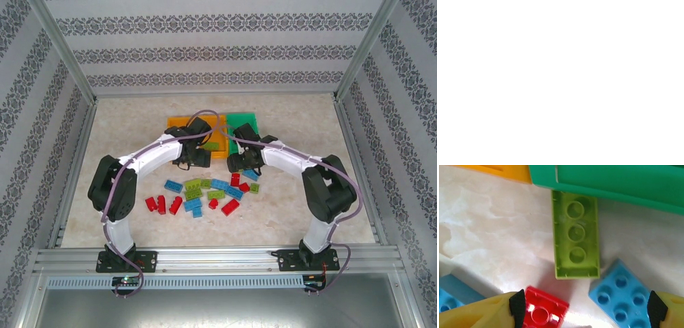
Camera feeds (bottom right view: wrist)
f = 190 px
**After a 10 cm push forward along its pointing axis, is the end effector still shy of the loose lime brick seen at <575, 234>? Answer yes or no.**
no

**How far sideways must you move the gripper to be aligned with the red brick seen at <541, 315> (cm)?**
3.0 cm to the left

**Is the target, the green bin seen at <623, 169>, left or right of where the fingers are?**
right

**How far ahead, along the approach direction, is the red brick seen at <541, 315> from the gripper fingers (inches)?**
1.0 in

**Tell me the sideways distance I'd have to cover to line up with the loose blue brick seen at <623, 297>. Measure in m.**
0.026 m to the right

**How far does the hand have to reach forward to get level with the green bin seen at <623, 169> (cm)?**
3.2 cm

